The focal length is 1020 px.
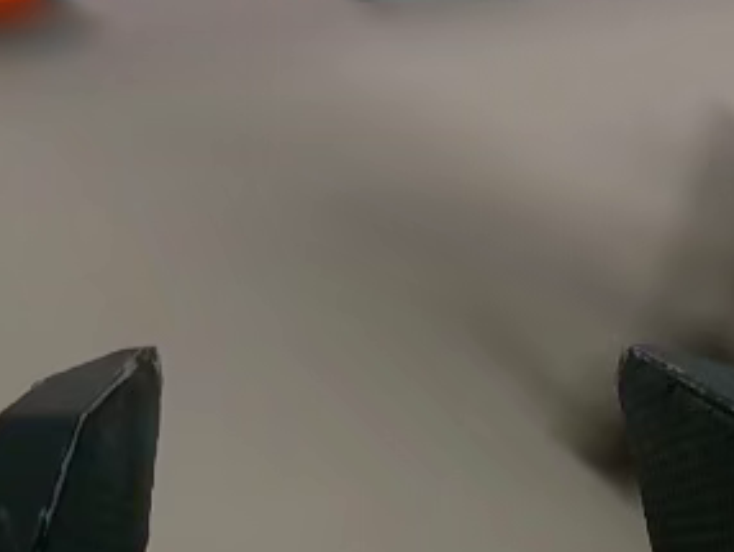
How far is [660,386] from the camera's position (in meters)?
0.096

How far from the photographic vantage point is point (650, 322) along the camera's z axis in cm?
33.5

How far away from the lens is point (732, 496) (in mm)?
80

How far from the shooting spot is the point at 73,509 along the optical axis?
0.231ft

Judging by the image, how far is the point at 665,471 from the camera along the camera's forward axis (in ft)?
0.313

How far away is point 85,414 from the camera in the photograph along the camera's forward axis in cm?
7.6
